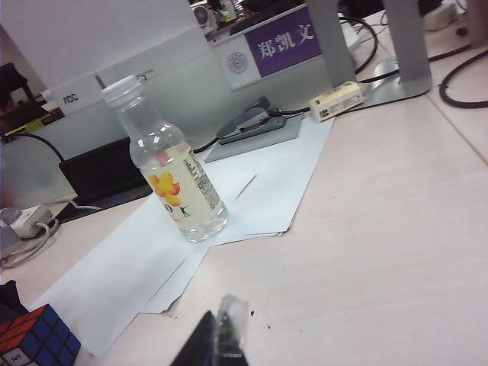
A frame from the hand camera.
Give the end-effector-frame move to the cube @ (30, 338), all three parts. Answer in millimetres.
Answer:
left: 185; down: 194; forward: 121
